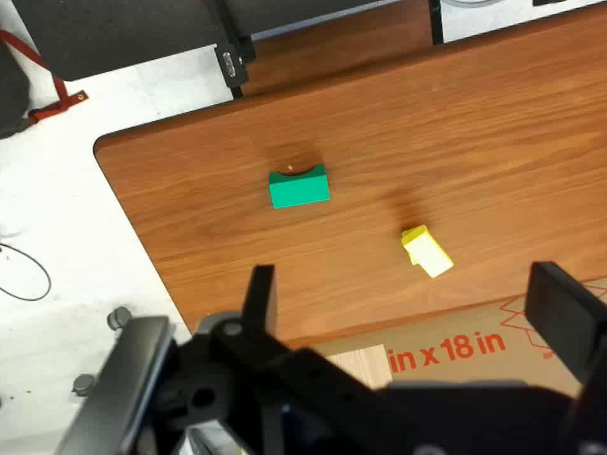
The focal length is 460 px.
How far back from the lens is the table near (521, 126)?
~48.2 cm
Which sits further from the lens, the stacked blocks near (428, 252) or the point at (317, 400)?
The stacked blocks near (428, 252)
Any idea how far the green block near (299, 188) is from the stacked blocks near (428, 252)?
~16.1 cm
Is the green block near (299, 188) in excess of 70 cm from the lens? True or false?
False
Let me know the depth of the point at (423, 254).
~51.1 cm
